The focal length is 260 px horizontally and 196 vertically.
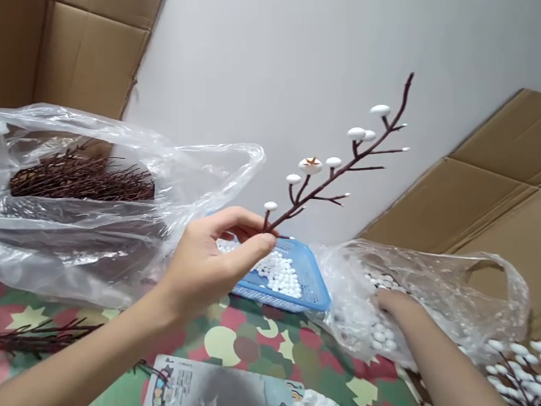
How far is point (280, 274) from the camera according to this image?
59.3 cm

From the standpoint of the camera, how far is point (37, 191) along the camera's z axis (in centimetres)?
36.5

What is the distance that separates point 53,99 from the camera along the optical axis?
1.221 feet

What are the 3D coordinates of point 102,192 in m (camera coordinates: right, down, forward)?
(-0.285, -0.018, 0.396)

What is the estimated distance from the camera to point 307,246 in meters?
0.646

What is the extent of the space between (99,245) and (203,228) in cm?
14.7

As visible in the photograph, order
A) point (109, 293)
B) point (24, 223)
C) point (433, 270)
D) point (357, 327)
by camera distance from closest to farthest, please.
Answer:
1. point (24, 223)
2. point (109, 293)
3. point (357, 327)
4. point (433, 270)

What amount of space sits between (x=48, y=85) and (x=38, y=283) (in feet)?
1.437

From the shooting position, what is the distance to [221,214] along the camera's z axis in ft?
0.705

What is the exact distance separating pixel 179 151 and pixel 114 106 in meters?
0.197

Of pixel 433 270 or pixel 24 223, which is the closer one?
pixel 24 223

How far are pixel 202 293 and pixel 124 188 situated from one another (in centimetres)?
33.6

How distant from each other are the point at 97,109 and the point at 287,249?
0.572 meters

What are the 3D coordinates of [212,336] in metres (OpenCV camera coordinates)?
(-0.089, 0.242, 0.418)

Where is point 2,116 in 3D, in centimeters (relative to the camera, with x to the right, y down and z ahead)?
(-27.8, -11.5, 20.0)

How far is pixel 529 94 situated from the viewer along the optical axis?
1.629ft

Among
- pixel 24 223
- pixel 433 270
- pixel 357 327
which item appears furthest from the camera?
pixel 433 270

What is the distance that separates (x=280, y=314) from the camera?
1.716 feet

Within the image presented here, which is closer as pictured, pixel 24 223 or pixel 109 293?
pixel 24 223

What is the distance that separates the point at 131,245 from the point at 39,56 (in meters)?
0.462

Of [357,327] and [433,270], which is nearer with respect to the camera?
[357,327]

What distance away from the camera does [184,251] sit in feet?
0.658

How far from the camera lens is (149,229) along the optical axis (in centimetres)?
30.1
